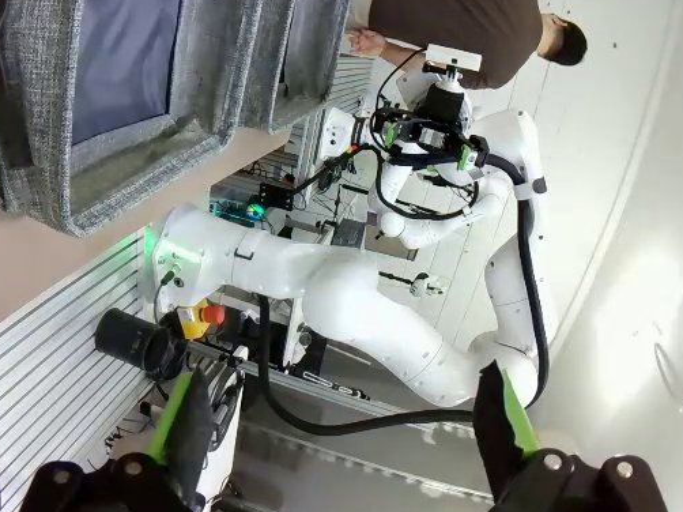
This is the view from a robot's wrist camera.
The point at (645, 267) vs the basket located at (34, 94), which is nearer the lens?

basket located at (34, 94)

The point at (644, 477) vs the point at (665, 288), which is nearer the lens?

point at (644, 477)

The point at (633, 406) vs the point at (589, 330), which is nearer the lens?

point at (633, 406)

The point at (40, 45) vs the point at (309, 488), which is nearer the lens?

point at (40, 45)

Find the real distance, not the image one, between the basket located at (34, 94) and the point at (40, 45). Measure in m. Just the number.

0.03

